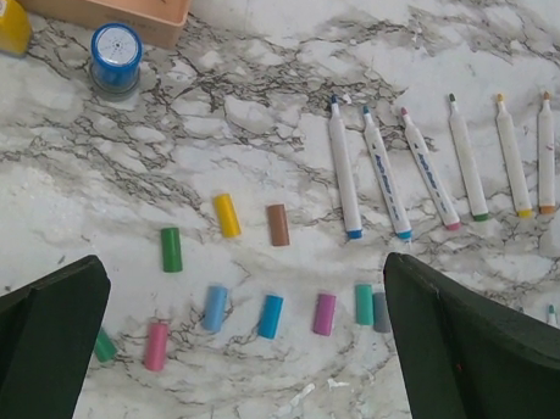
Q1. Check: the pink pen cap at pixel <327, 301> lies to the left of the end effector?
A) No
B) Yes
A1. A)

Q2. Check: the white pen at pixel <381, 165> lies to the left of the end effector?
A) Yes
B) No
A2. B)

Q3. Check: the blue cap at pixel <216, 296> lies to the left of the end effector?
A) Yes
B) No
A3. A)

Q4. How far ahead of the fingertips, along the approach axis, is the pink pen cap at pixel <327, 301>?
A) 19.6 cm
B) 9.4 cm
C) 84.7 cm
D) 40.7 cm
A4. B)

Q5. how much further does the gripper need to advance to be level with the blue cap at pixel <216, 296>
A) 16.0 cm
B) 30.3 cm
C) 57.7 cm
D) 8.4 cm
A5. D)

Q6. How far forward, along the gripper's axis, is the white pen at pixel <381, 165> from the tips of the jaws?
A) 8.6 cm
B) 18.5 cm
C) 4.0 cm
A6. B)

